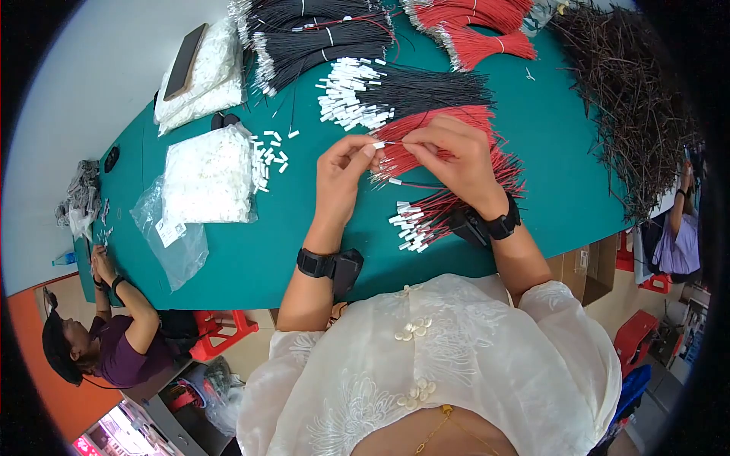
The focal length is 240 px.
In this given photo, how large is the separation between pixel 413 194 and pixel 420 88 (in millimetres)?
179

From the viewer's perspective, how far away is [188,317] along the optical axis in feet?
2.407

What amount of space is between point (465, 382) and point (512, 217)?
0.660 feet

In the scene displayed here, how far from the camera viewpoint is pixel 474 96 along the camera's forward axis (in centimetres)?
31.4

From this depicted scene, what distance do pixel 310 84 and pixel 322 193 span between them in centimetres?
22.1

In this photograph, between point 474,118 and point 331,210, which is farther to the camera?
point 474,118

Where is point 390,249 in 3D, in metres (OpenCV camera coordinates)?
(0.049, 0.028, 0.368)

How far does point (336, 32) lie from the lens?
0.888 ft

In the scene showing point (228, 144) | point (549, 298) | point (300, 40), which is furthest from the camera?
point (228, 144)

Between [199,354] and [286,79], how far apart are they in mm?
1126

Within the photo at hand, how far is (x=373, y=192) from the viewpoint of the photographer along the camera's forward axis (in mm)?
360

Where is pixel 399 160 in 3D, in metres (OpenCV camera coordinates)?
(0.060, -0.109, 0.340)

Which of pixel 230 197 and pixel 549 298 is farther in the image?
pixel 230 197

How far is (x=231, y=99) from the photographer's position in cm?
33.8

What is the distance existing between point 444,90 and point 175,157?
508mm

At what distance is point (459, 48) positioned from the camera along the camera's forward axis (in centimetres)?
28.3

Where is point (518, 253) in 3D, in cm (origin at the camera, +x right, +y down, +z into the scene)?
(22.7, 3.1, 27.9)

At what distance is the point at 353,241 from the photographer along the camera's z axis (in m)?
0.383

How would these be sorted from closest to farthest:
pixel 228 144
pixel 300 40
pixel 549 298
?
pixel 549 298 < pixel 300 40 < pixel 228 144

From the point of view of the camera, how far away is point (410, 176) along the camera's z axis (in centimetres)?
34.8

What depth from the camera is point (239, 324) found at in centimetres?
109.5

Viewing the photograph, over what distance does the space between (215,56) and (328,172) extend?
1.014 ft

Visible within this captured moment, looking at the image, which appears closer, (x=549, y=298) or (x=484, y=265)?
(x=549, y=298)
